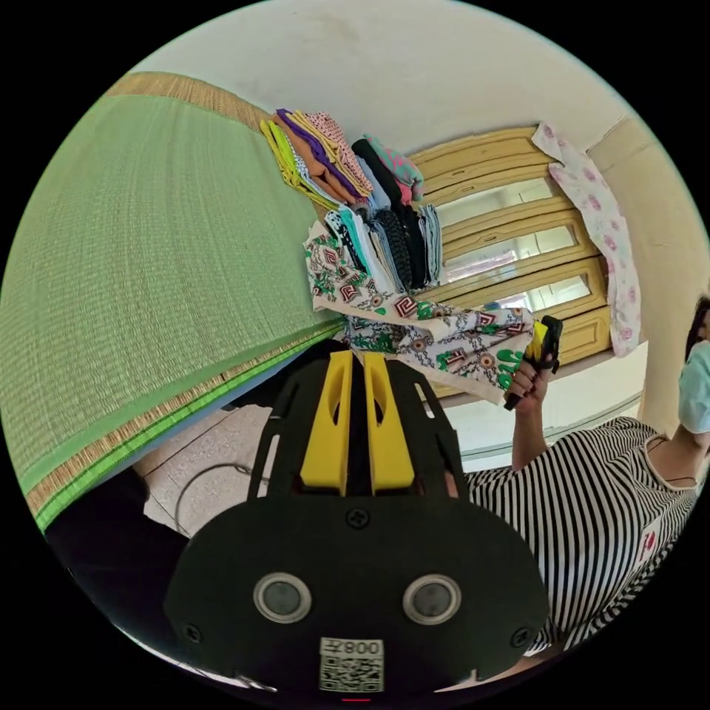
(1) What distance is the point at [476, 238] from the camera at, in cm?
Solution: Approximately 109 cm
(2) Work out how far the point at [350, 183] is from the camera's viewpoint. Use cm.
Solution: Approximately 57 cm
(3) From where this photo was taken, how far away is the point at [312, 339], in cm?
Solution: Approximately 42 cm
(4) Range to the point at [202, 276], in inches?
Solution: Approximately 9 in
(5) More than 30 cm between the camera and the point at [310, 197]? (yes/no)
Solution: Yes
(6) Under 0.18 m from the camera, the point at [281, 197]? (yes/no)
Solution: No
